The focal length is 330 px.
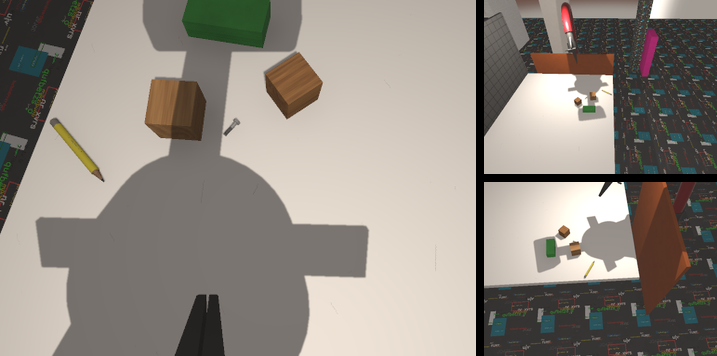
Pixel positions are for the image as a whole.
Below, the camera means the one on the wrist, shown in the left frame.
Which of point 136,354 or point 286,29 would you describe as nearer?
point 136,354

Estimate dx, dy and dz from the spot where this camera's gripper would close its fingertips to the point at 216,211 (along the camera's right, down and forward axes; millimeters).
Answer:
(-14, -3, 263)

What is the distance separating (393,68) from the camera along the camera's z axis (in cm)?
38.0

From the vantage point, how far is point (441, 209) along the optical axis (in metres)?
0.34

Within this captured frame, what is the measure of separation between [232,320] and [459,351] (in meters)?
0.22

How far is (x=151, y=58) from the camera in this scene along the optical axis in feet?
1.36

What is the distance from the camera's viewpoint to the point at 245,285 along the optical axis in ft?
1.16

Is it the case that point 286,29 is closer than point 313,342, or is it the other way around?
point 313,342

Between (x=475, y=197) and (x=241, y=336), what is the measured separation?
28.1 cm

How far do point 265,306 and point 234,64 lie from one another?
0.914 ft

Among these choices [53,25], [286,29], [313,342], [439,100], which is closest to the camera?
[313,342]

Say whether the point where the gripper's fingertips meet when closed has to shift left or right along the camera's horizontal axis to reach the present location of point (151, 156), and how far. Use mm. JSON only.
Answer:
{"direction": "left", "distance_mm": 92}

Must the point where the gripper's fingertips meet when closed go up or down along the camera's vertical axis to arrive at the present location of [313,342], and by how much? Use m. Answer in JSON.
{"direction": "down", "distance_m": 0.125}

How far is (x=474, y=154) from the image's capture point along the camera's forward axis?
0.35 meters

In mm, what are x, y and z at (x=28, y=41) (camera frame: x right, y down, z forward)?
(-852, -557, 1355)

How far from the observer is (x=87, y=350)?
0.36 metres

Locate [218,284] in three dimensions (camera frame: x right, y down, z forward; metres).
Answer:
(-0.021, 0.114, 0.356)

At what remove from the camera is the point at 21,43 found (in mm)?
1358

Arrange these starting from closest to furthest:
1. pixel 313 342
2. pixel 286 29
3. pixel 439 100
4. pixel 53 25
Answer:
pixel 313 342
pixel 439 100
pixel 286 29
pixel 53 25

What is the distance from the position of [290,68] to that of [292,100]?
0.04 metres

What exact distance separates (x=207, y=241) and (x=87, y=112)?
0.22 metres

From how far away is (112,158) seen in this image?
0.40 m

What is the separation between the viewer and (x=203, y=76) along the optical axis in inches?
15.89

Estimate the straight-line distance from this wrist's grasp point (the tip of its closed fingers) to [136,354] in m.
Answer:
0.30

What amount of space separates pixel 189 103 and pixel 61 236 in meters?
0.21

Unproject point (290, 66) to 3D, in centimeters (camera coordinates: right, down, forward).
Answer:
(5.5, -11.7, 34.8)
